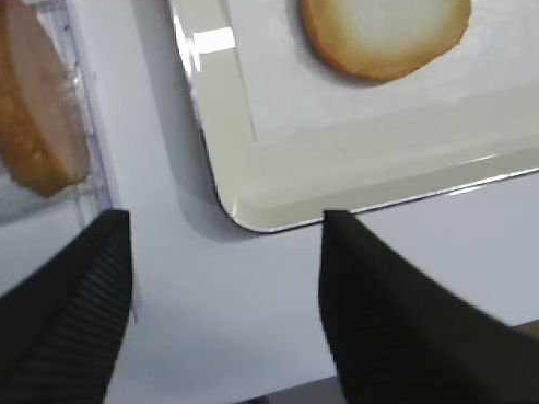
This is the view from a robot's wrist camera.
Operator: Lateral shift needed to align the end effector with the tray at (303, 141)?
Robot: Looks like 0.047 metres to the right.
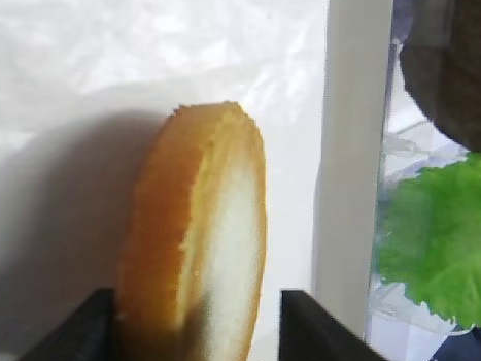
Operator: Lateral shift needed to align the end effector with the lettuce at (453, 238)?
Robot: Looks like 0.144 metres to the right.
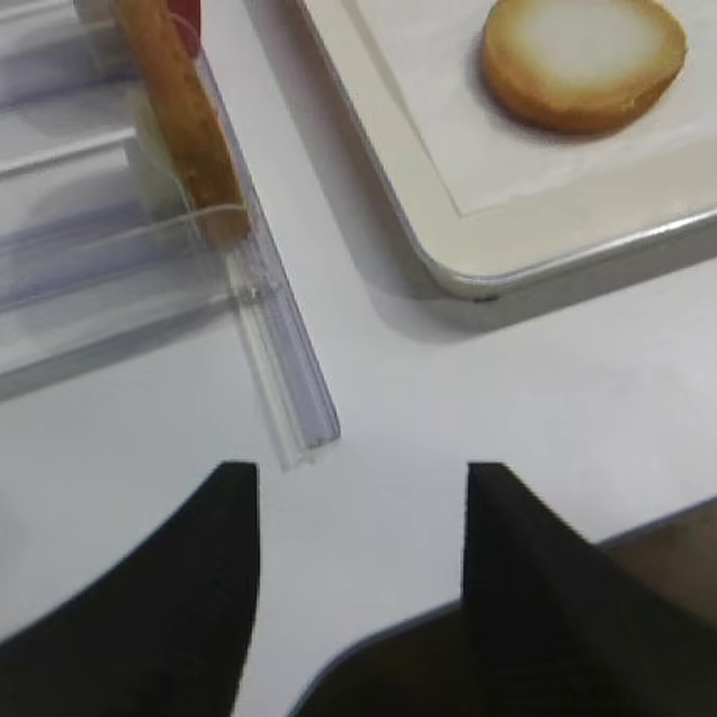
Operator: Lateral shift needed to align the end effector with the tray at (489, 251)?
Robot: Looks like 0.058 metres to the right.
